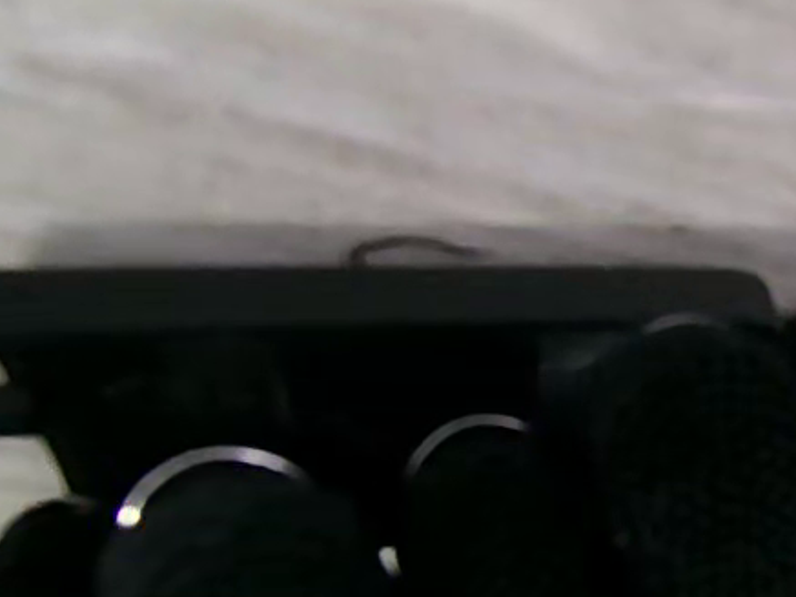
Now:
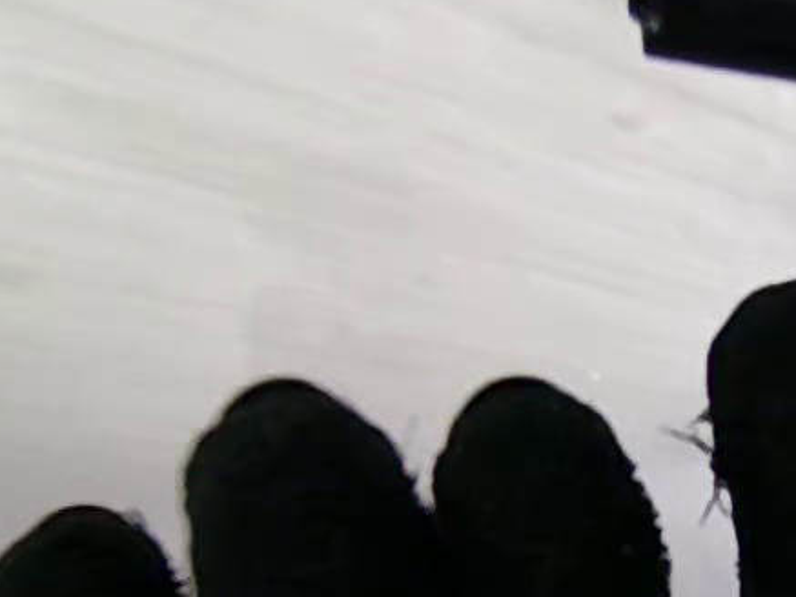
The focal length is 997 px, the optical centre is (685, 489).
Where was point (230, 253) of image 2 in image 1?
out of view
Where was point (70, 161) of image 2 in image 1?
out of view
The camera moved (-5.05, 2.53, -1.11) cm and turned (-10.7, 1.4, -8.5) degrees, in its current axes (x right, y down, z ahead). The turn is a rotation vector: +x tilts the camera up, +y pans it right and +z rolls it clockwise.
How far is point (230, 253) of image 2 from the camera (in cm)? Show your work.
Match in image 1: out of view, so can't triangulate
Depth ≈ 14.2 cm
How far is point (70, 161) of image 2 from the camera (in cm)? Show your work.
Match in image 1: out of view, so can't triangulate
Depth ≈ 11.8 cm
